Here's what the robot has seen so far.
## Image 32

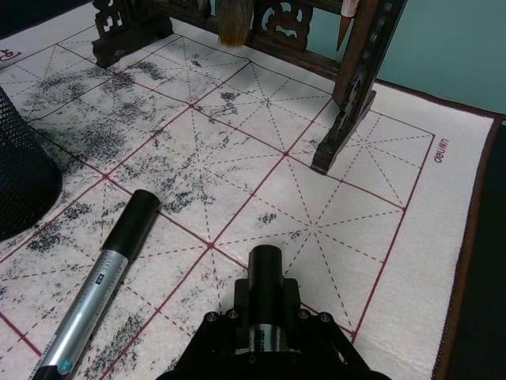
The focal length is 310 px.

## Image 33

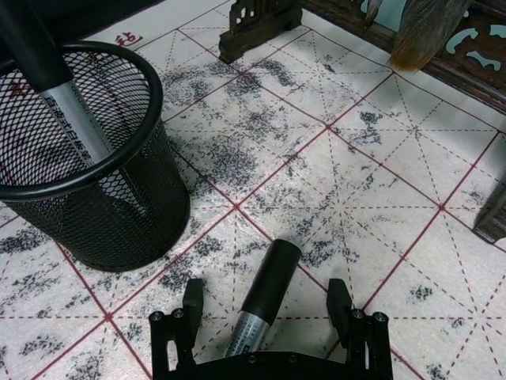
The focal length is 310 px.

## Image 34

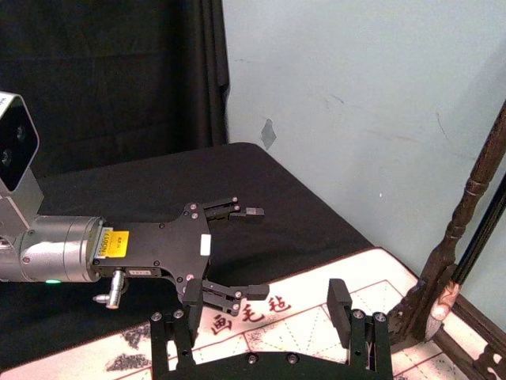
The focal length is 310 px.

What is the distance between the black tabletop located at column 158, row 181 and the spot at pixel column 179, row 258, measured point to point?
15.3 inches.
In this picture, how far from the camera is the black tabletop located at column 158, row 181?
24.6 inches.
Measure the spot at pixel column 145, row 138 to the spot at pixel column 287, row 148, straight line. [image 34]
16.1 inches.
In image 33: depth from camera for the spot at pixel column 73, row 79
5.8 inches.
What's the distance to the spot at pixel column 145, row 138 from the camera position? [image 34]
32.8 inches.
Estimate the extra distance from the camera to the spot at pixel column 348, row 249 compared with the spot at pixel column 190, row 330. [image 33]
2.5 inches.
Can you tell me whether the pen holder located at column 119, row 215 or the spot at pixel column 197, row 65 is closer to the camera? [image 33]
The pen holder located at column 119, row 215.
